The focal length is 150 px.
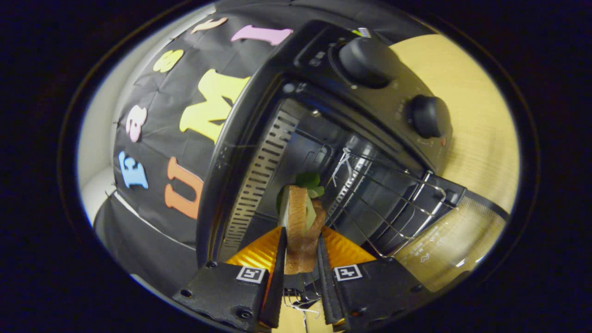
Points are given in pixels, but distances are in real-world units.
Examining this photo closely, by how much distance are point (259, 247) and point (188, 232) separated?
0.977 m

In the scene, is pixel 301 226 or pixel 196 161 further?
pixel 196 161

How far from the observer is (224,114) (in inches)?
22.34

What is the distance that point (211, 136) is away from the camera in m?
0.594

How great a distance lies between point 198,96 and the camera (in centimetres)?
54.0

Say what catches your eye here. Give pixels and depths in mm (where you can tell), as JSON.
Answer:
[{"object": "open toaster oven", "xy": [323, 152]}, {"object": "sandwich", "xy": [300, 227], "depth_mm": 123}]

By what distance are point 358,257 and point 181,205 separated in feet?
3.125

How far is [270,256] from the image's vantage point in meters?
0.089

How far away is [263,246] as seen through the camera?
103mm

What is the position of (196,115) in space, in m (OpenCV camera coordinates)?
(-0.504, -0.318, 0.568)

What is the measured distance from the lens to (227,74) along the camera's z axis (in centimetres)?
51.0

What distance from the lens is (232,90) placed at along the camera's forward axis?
0.537m

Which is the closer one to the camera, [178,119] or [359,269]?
[359,269]

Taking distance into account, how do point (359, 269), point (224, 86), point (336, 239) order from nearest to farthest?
point (359, 269) → point (336, 239) → point (224, 86)

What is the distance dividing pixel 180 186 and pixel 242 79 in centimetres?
70.9

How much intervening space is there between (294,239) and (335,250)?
0.038m

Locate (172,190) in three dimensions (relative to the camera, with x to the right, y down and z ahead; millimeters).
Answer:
(-748, 123, 655)

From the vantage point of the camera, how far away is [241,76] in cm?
51.5
